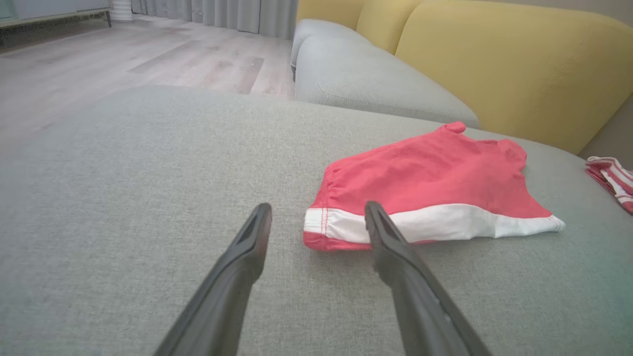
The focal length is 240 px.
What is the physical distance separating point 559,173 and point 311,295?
19.37 inches

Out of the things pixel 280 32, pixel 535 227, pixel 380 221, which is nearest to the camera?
pixel 380 221

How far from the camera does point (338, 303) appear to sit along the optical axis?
0.174 meters

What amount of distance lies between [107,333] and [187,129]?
232mm

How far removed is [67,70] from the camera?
1.277m

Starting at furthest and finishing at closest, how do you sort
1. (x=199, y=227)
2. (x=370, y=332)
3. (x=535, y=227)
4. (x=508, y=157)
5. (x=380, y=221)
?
(x=508, y=157)
(x=535, y=227)
(x=199, y=227)
(x=370, y=332)
(x=380, y=221)

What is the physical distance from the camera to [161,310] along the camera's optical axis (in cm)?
15.0

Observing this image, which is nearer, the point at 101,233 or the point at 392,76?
the point at 101,233

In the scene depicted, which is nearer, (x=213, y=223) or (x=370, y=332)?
(x=370, y=332)

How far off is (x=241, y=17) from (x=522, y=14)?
340.2 cm

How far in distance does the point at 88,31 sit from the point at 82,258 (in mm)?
2908

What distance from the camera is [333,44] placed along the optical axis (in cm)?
118.6

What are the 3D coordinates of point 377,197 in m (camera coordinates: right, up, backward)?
(0.051, -0.007, -0.203)

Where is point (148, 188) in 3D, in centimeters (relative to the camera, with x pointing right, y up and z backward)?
(-15.2, 0.1, -21.4)

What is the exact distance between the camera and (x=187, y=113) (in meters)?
0.336

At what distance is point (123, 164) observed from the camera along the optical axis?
23.3 centimetres

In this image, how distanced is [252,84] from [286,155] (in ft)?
4.973

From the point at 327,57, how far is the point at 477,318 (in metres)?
0.982

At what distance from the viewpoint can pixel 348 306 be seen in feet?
0.569

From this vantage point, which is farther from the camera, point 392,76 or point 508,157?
point 392,76

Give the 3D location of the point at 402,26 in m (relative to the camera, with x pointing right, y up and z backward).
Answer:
(0.551, 1.046, -1.525)

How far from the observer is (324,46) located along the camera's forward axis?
111.3 cm

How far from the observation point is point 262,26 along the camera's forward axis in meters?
3.255
